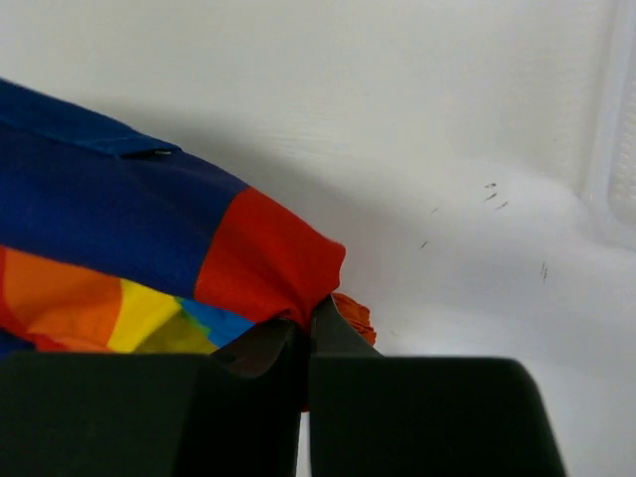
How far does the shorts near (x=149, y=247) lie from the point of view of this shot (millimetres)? 120 millimetres
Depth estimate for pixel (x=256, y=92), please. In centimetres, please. 41.7 centimetres
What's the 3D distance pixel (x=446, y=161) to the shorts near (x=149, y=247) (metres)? 0.332 metres
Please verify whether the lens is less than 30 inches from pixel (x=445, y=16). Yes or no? Yes
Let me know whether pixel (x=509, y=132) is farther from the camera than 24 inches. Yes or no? No
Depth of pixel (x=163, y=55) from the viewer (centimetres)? 43.1 centimetres
